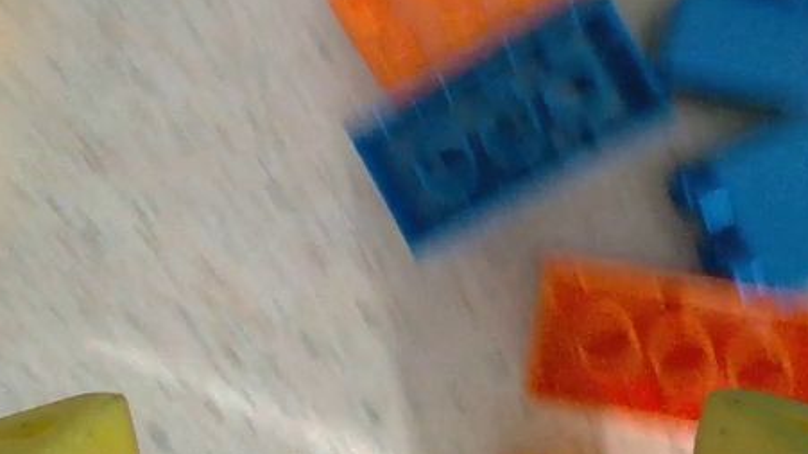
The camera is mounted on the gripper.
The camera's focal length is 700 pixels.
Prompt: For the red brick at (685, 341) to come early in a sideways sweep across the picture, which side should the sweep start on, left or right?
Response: right

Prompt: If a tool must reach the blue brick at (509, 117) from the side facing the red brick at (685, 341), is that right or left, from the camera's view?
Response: right

